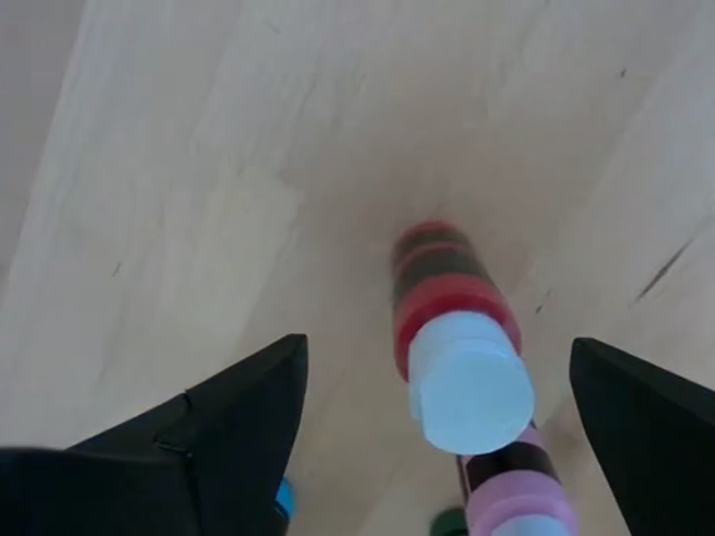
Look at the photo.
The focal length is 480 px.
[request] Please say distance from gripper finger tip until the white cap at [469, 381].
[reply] 0.4 inches.
